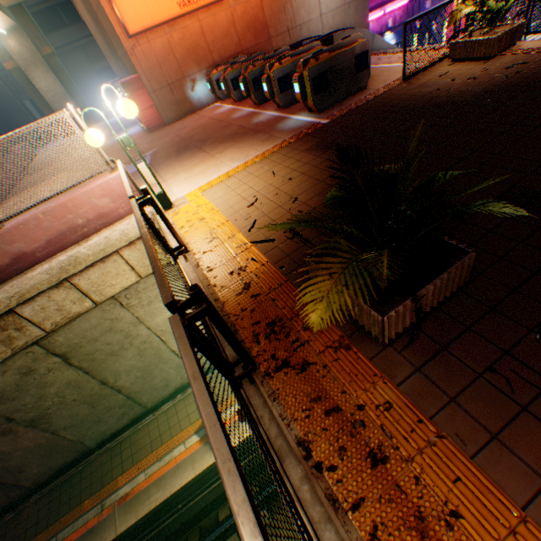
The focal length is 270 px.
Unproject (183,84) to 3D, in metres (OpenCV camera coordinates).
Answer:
(-3.86, -8.18, 11.93)

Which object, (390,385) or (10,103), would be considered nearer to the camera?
(390,385)

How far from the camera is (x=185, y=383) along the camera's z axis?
9.62 meters

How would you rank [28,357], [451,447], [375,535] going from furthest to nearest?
[28,357], [451,447], [375,535]

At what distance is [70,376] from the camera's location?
7.28 metres

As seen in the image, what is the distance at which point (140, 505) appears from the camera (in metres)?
7.69

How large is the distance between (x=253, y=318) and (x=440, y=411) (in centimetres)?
187

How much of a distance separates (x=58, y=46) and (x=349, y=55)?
33.5 meters

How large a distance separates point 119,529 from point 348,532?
921cm

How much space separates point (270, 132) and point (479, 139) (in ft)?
16.2

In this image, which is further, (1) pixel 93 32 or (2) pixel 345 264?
(1) pixel 93 32

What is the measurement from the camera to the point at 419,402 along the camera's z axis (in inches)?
80.0

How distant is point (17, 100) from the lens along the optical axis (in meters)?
26.6

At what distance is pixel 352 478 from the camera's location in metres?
1.84

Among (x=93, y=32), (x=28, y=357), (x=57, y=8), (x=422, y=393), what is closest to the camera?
(x=422, y=393)

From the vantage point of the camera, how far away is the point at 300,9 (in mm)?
12648

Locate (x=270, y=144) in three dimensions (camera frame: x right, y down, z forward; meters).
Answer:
(-0.01, -3.18, 6.81)

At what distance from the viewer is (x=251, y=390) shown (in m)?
2.59

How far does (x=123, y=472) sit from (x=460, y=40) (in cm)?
1526

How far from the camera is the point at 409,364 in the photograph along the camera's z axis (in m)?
2.24

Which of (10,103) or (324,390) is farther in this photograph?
(10,103)

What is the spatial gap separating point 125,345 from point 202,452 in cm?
399

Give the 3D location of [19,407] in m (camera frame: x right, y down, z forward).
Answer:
(-6.50, 3.53, 7.00)
